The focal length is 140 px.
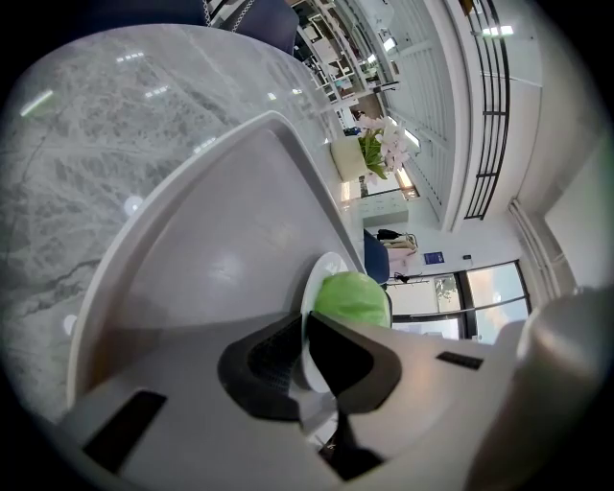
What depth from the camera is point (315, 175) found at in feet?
0.508

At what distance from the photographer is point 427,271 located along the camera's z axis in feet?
8.373

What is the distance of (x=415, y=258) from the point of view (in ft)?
9.069

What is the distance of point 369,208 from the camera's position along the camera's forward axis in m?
3.858

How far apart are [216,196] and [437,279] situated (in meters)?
3.891

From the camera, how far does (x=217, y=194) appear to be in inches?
2.80

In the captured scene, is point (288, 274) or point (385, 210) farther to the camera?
point (385, 210)

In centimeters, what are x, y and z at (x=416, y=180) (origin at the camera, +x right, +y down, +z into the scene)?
(370.1, -203.2, 394.8)

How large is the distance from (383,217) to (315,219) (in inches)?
159.77

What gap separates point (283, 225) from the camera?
0.118m

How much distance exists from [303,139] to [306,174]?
4.33 inches

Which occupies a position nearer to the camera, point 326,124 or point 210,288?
point 210,288

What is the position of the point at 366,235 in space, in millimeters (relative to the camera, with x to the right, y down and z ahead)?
(402, -39, 916)

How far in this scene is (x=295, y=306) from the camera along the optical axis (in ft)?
0.395

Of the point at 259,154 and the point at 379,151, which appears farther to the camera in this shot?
the point at 379,151

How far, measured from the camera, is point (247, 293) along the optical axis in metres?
0.081

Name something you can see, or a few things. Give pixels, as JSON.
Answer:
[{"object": "vegetable", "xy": [350, 297]}]

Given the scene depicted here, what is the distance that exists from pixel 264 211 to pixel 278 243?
0.026m
